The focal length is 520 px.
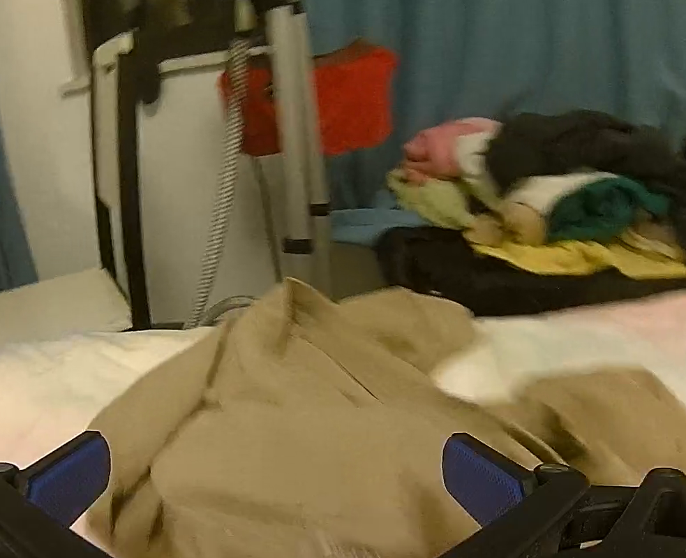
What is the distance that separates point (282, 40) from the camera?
75.2cm

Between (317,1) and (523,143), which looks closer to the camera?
(523,143)

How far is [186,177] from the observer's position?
4.711ft

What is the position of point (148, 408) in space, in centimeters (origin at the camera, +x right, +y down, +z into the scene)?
(-11.5, 7.7, 29.1)

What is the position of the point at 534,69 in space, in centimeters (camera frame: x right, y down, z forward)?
(53.1, -56.5, 126.6)

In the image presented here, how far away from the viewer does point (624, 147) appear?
935mm

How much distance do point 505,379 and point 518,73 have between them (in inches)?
45.30

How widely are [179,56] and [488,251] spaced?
38.99 inches

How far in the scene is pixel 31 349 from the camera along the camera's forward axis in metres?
0.400

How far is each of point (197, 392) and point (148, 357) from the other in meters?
0.118

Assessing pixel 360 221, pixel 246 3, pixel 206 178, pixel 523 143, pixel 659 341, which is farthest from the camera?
pixel 206 178

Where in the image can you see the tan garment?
(308, 441)

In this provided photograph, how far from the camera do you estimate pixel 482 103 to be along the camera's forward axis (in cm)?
131.1

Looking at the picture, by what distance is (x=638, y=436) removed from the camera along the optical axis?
0.269 meters

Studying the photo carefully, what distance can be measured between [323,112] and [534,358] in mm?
720

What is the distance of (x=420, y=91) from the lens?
4.217 ft

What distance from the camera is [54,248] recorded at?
60.76 inches

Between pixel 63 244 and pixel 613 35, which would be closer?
pixel 613 35
